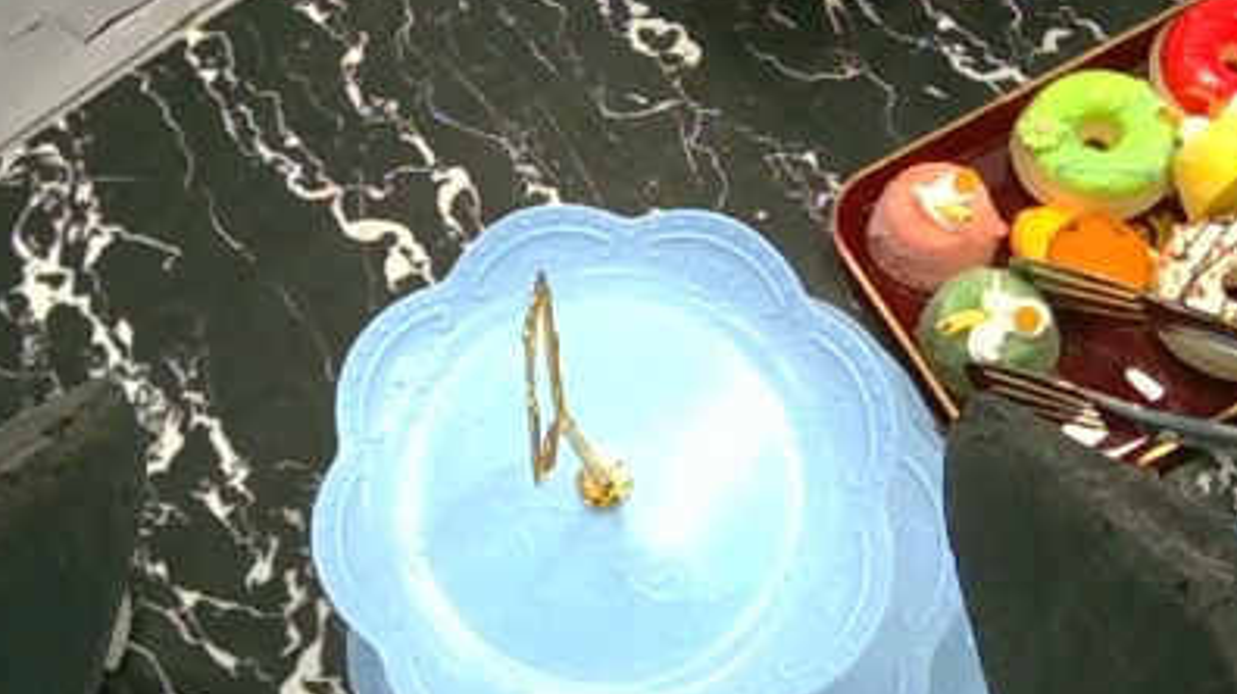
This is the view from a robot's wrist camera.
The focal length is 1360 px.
narrower than 3 centimeters, the green donut seen at [1094, 139]?
=> no
Calculate the distance from the green donut seen at [1094, 139] to the dark red tray seen at [1113, 348]. Use a full sentence.
=> The green donut seen at [1094, 139] and the dark red tray seen at [1113, 348] sit about 9.4 centimeters from each other.
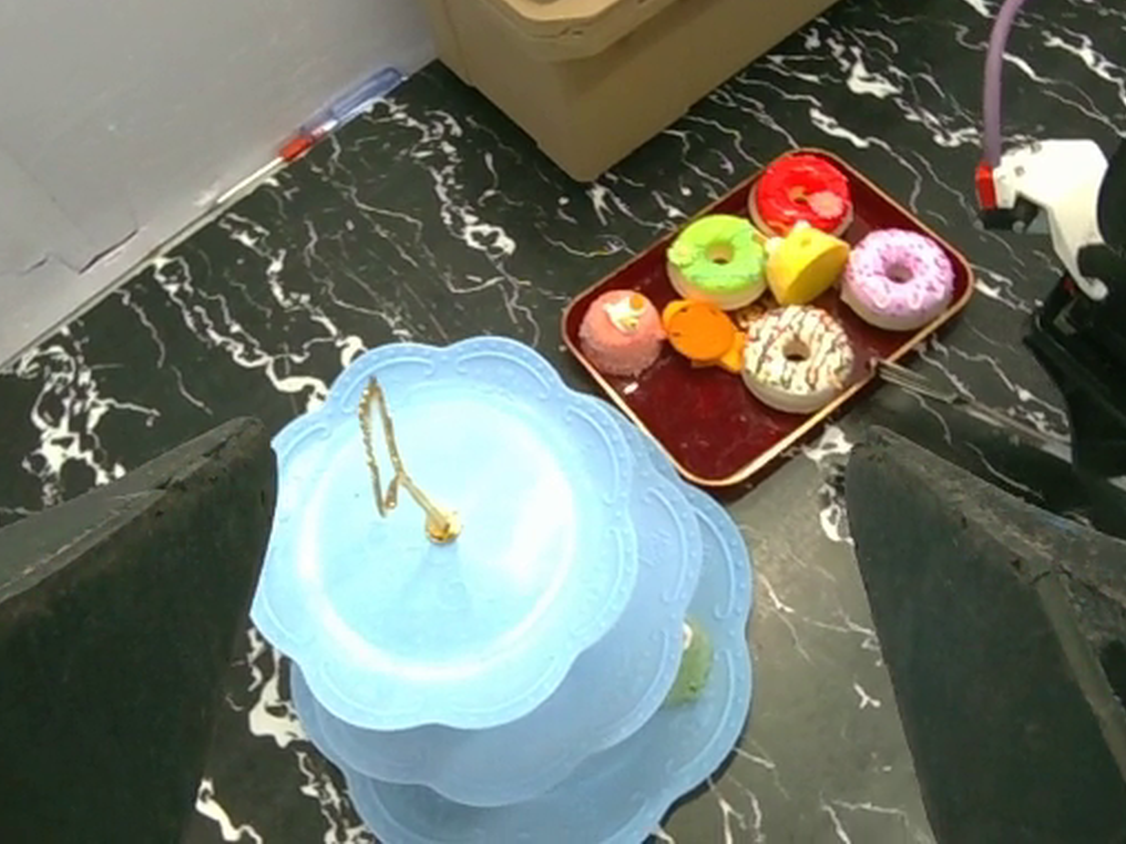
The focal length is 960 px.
narrower than 5.1 centimeters, the pink donut seen at [898, 273]?
=> no
Calculate the distance from the dark red tray seen at [690, 406] to the red donut seen at [801, 191]. Use a full sentence.
=> The dark red tray seen at [690, 406] and the red donut seen at [801, 191] sit about 17.1 centimeters from each other.
